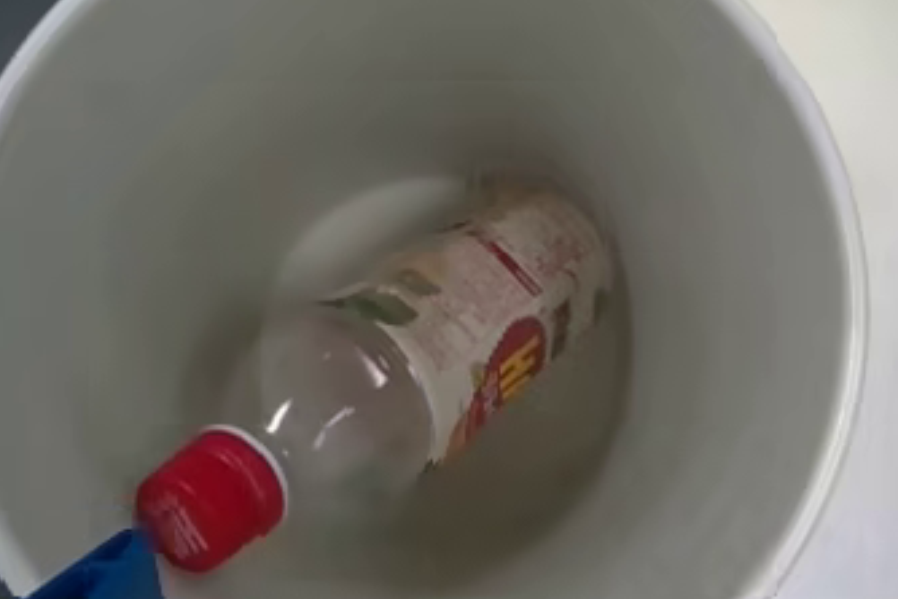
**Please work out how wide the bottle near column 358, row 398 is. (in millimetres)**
59 millimetres

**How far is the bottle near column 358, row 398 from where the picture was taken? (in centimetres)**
30.2 centimetres

